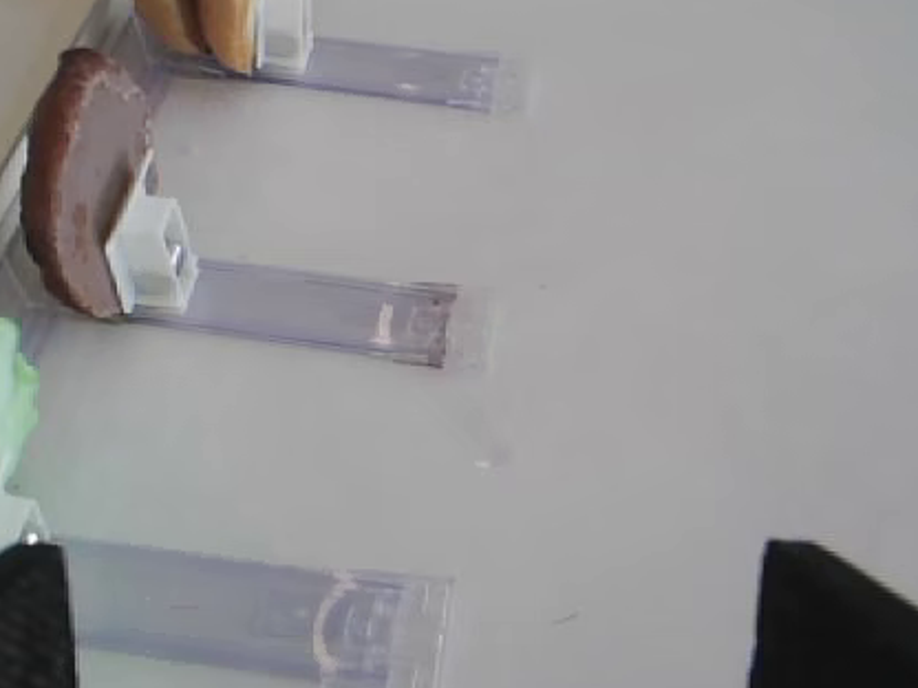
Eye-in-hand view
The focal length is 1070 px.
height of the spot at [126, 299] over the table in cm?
1.8

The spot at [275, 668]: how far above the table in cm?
0.0

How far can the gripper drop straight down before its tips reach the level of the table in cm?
20.4

